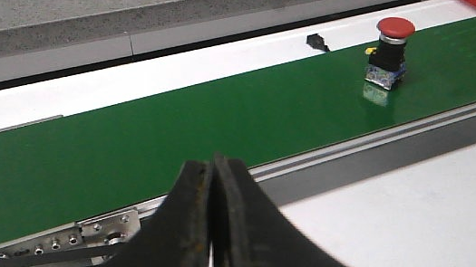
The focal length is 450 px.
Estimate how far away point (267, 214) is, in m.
0.083
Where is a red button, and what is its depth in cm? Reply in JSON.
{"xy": [393, 26], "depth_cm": 49.6}
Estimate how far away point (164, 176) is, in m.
0.426
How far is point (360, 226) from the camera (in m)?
0.452
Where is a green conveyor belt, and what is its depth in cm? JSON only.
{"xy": [65, 170], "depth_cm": 43.7}
